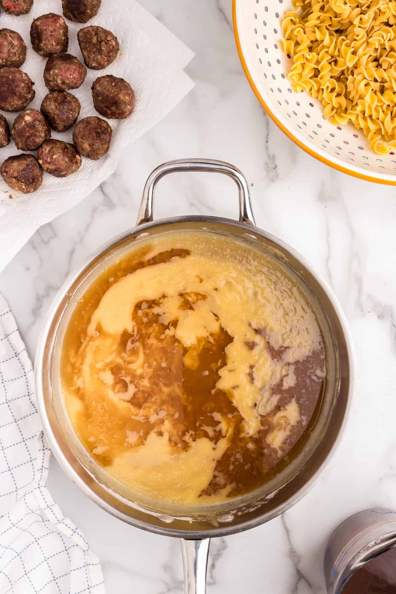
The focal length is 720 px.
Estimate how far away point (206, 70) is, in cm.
68.2
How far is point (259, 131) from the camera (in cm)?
68.4
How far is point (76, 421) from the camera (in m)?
0.65
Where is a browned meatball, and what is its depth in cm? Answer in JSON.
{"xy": [113, 97], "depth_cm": 65.1}
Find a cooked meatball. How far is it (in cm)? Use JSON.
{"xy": [92, 137], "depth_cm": 65.5}
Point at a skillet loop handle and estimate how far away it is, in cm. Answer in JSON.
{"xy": [196, 167], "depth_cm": 59.3}
